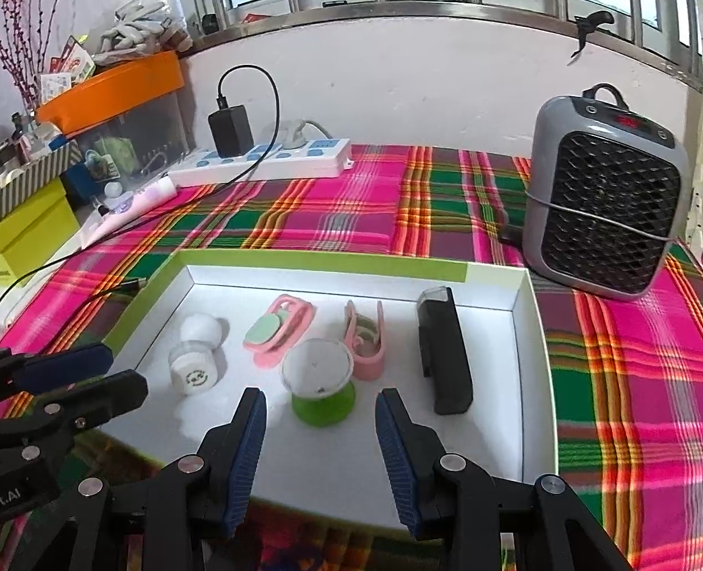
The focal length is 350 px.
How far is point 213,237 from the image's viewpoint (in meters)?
0.307

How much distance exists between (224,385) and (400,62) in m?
0.495

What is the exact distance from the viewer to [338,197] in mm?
343

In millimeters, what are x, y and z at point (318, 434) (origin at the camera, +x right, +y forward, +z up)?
(-15, 156, -73)

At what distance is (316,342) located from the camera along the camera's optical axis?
0.522 feet

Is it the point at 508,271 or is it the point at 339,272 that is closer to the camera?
the point at 508,271

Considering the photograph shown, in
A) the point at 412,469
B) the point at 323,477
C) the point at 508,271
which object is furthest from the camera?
the point at 508,271

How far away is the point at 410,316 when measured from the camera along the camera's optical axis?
209 millimetres

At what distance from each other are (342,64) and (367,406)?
1.646 feet

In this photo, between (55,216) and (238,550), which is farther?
(55,216)

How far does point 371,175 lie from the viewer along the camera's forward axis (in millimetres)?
379

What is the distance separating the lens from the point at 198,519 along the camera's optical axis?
0.187 feet

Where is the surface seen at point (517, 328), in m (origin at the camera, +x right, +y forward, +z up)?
(0.099, 0.186, -0.024)

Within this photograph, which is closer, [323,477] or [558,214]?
[323,477]

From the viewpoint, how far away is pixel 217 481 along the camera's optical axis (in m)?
0.067

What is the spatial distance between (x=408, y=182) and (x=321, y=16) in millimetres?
324

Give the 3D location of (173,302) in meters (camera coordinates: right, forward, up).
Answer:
(-0.130, 0.229, -0.011)

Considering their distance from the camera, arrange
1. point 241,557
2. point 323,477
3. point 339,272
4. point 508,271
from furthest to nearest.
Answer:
point 339,272
point 508,271
point 323,477
point 241,557

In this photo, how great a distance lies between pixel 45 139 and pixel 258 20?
0.412 meters

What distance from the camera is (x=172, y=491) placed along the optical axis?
5.9 cm

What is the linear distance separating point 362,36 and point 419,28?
0.088m

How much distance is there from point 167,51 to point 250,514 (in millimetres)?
632

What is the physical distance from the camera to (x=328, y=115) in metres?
0.520
